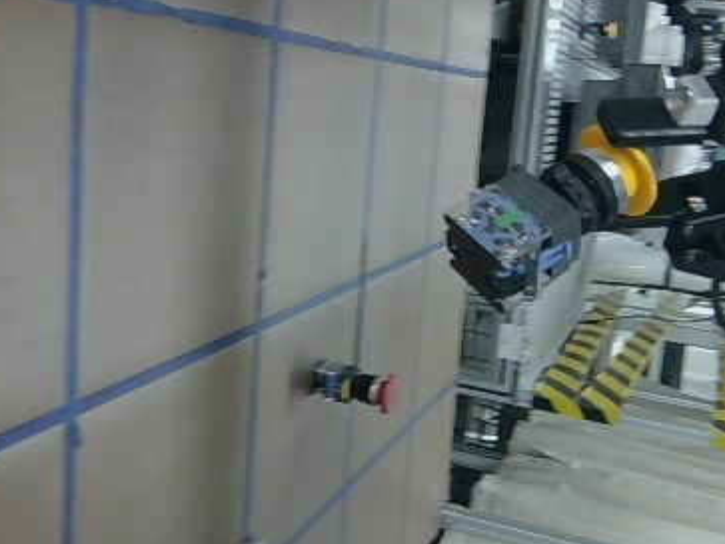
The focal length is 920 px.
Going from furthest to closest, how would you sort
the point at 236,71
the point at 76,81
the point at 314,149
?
the point at 314,149 > the point at 236,71 > the point at 76,81

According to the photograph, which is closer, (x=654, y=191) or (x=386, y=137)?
(x=654, y=191)

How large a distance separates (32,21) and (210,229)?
270 mm

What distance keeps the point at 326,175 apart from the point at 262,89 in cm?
15.7

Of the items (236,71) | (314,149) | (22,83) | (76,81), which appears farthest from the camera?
(314,149)

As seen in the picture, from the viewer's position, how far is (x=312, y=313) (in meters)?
0.886

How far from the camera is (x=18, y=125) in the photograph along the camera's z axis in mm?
455

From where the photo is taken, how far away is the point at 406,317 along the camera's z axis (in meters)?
1.066

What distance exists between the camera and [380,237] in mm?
995

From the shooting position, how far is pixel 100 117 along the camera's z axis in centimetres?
52.9

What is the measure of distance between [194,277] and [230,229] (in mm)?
57

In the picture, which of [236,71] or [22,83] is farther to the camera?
[236,71]

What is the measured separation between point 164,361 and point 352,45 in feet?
1.265

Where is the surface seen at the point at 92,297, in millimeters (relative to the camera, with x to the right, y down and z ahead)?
(-159, 15, 555)

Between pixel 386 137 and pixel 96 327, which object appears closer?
pixel 96 327

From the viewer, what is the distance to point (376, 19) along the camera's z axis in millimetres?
923

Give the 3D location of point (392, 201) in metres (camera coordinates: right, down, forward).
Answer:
(0.033, -0.077, 1.000)

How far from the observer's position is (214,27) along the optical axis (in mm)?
653

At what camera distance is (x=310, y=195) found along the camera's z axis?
85.9 cm

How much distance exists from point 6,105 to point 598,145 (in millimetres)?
332

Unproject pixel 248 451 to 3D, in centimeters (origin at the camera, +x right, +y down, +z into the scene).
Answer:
(-10.0, 15.8, 82.7)

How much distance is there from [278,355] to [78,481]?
0.986 ft

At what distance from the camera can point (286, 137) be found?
801 mm
